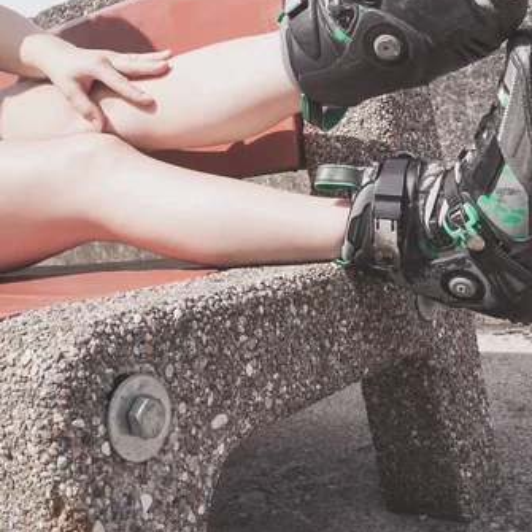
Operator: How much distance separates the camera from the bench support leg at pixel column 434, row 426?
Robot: 132.5 centimetres
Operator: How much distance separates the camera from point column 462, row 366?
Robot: 135.9 centimetres
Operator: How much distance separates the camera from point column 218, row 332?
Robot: 101.8 centimetres
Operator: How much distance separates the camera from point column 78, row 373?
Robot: 91.7 centimetres
